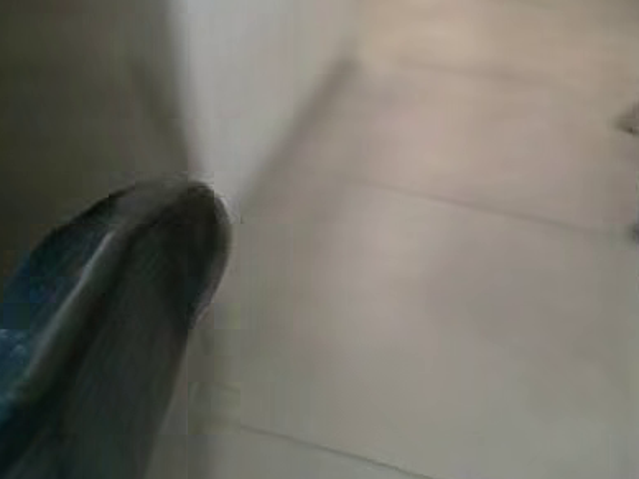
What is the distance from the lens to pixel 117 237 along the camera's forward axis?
0.256ft

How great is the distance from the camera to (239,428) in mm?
952

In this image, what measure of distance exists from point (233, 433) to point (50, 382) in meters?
0.923

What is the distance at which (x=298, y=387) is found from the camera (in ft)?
3.243

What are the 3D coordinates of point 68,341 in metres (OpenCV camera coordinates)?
(-0.023, 0.009, 0.066)

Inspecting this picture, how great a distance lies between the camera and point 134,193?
0.298ft

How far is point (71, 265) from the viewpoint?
74 millimetres

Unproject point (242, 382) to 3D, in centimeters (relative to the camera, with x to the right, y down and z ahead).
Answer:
(-10.7, 20.5, 99.6)

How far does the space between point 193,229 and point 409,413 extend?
0.907 meters

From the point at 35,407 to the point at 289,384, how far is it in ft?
3.123

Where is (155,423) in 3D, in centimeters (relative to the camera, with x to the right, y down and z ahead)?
(-1.9, 2.2, 8.4)

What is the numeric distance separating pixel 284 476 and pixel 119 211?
88.3 cm

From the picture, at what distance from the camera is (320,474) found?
35.75 inches

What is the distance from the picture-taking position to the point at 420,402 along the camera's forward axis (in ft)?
3.168

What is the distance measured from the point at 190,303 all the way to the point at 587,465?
94.0 centimetres

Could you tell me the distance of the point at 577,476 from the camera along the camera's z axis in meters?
0.889

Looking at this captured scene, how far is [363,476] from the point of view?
903mm
